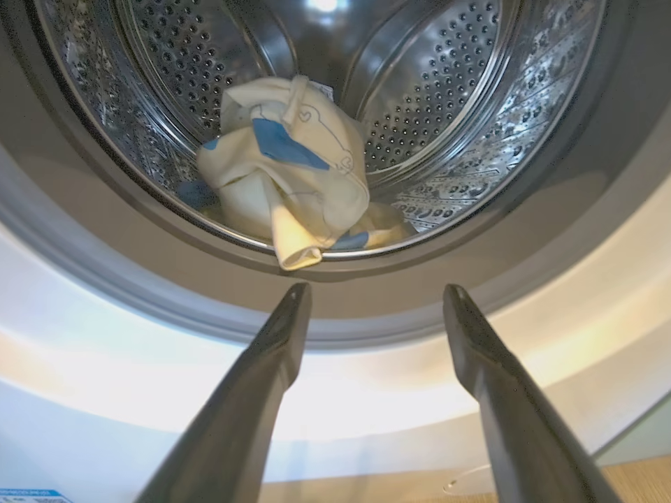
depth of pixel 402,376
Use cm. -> About 24.0 cm.
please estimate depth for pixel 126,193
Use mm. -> About 205 mm.
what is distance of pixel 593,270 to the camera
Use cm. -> About 18.5 cm.
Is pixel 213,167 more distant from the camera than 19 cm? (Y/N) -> Y.
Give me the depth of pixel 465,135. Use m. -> About 0.443 m.
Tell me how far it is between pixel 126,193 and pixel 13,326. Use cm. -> About 8.8 cm.
